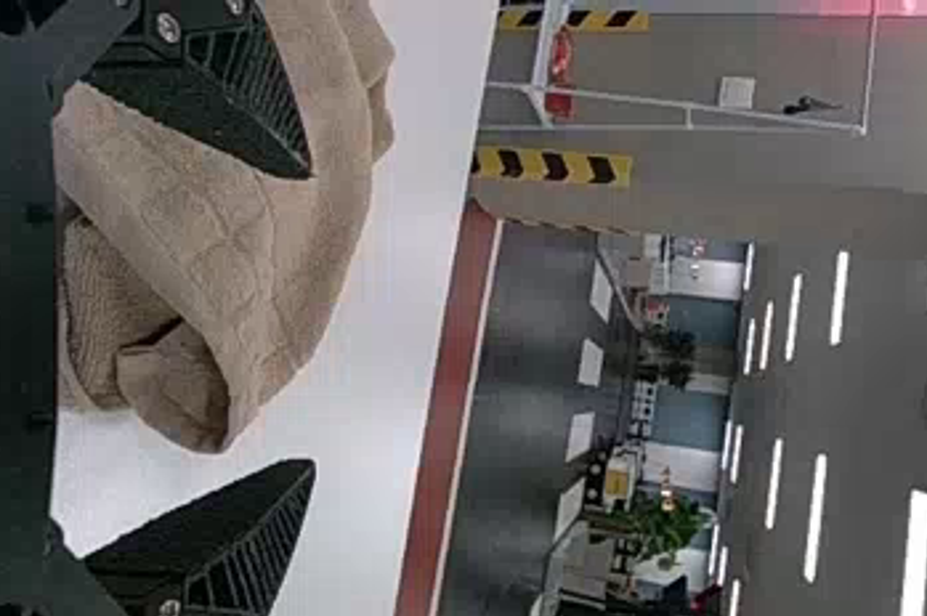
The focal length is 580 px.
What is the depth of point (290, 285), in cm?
33.6
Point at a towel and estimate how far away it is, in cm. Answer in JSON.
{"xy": [208, 245], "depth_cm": 25.6}
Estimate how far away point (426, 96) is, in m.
0.579
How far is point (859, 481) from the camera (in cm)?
485.2
